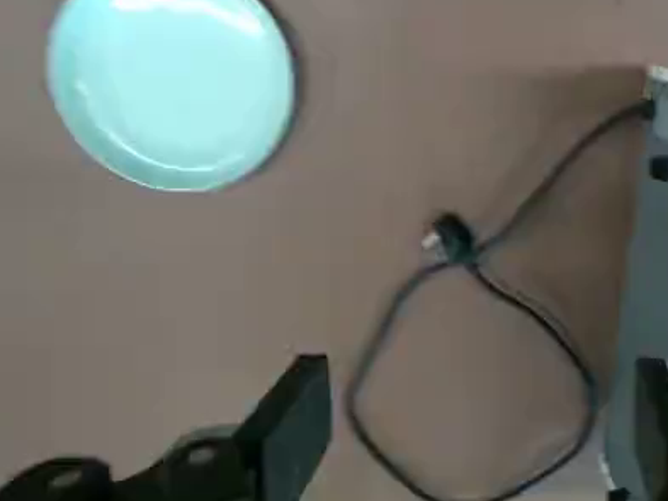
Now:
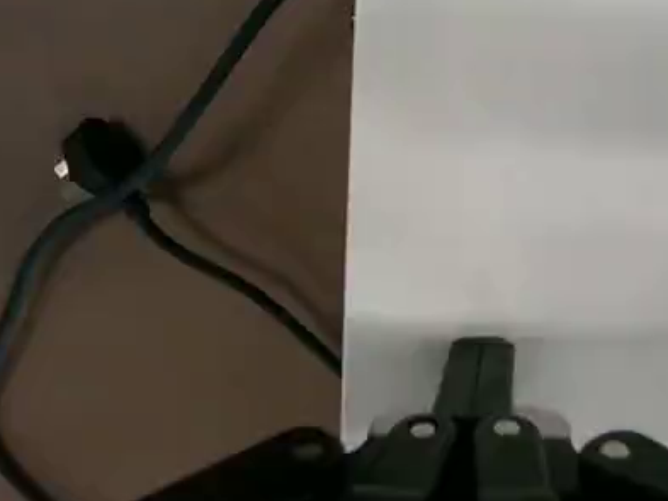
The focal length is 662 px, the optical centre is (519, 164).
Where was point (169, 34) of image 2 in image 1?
[490, 162]
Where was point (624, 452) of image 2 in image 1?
on the gripper
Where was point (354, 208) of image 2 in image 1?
out of view
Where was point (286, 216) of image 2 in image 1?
[548, 268]
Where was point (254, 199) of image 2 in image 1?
[529, 258]
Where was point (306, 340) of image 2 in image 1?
[561, 345]
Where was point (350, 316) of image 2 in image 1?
out of view
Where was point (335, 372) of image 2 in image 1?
[574, 366]
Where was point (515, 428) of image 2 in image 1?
on the gripper
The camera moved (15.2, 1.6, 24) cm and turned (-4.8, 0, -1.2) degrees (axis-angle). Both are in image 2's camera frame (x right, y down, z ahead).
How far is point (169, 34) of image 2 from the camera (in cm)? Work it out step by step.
In image 1: (490, 162)
Lens distortion: small
Corrected for the turn = (490, 162) rotated by (4.8, 0, 1.2) degrees = (491, 106)
Disparity in x = 491 - 169 = 322 px
Pixels from centre = 491 - 519 = -28 px
Depth = (focal length * move right - pixels from centre * move ahead) / disparity = (662 * 15.2 - (-28) * 24) / 322 = (10062.4 - (-672)) / 322 = 10734.4 / 322 = 33.3 cm
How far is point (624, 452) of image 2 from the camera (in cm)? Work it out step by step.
In image 1: it moves with the camera, so can't triangulate
Estimated depth ≈ 10.1 cm
